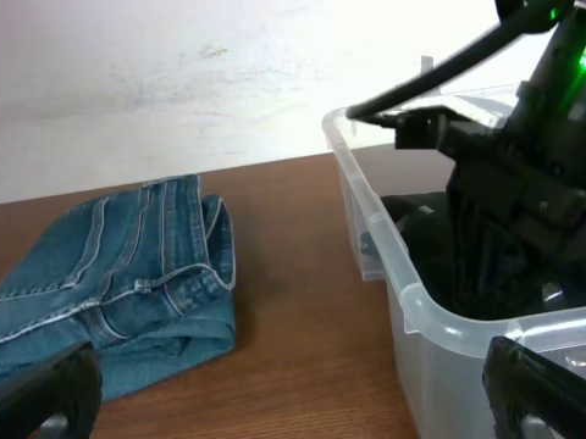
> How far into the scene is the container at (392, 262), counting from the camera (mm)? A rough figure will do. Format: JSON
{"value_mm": 178}
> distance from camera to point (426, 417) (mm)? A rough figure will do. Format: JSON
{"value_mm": 224}
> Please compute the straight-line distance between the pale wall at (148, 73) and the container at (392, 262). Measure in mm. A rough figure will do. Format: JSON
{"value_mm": 498}
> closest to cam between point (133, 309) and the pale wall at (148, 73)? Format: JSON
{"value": "point (133, 309)"}
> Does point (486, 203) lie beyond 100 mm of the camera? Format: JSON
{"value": true}
